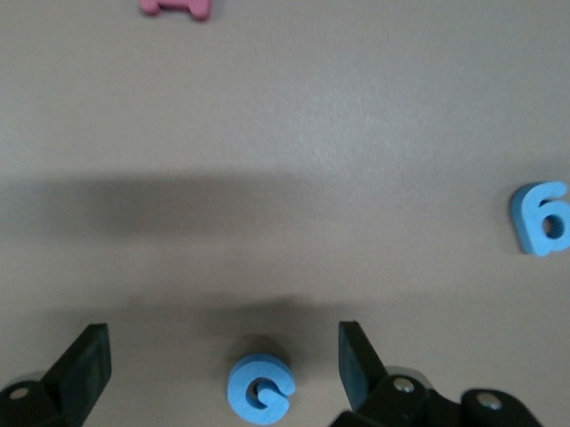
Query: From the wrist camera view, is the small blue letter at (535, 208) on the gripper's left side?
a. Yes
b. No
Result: b
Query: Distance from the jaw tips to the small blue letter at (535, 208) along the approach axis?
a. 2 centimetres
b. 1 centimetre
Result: a
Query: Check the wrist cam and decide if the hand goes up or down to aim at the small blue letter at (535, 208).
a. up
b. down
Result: a
